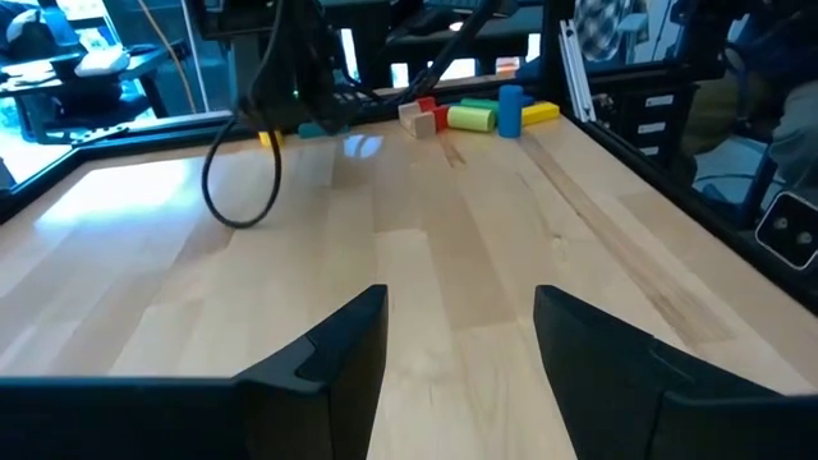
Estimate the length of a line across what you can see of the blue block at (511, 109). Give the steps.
Actual size ≈ 6.2 cm
Edges: (511, 86), (511, 137)
Apparent size = 137 - 86 = 51 px
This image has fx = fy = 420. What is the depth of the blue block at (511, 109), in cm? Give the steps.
Depth = focal length · actual size / apparent size = 420 · 6.2 / 51 = 51.1 cm
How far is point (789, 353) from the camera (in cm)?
24.0
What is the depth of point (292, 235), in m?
0.391
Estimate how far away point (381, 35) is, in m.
0.879
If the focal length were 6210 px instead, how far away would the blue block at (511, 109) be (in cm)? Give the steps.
Depth = focal length · actual size / apparent size = 6210 · 6.2 / 51 = 754.9 cm
